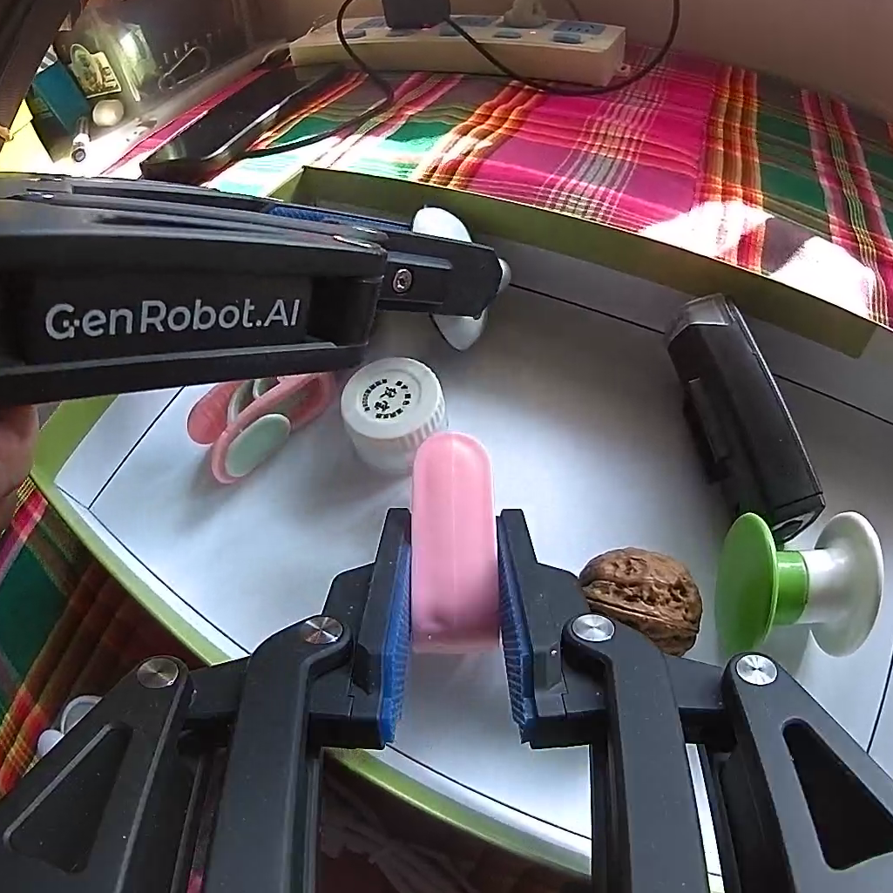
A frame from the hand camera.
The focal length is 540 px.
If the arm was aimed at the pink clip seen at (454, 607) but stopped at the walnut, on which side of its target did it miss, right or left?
right
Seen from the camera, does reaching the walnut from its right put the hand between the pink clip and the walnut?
no
